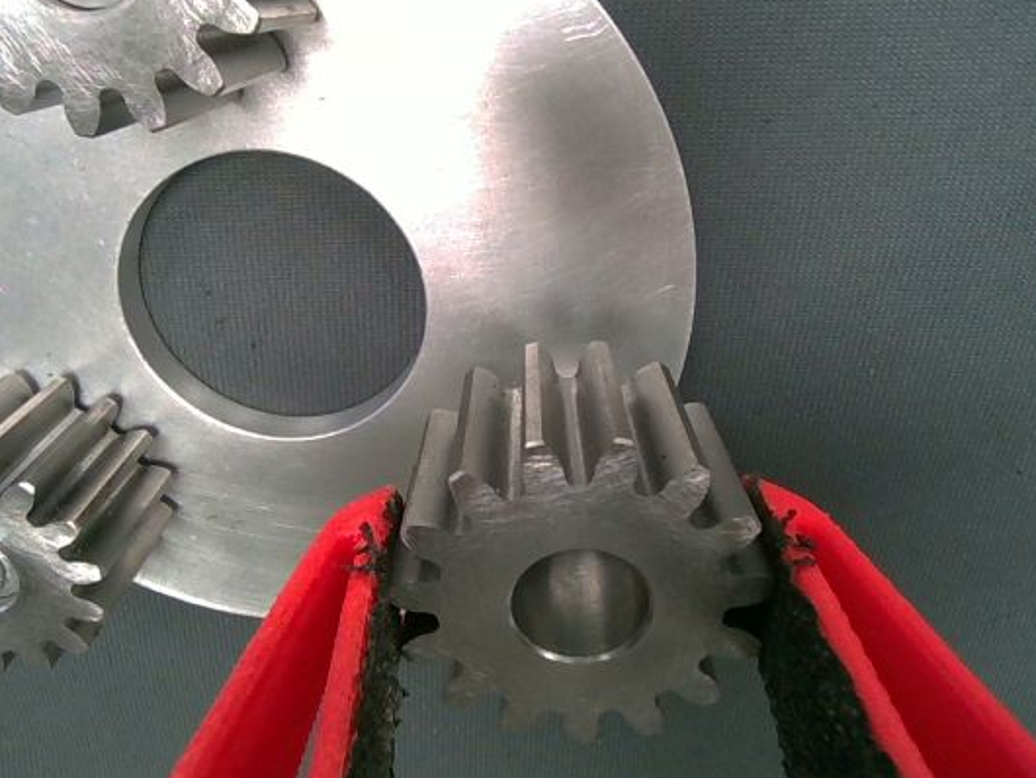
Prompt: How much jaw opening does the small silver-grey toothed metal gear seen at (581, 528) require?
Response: 3.9 cm

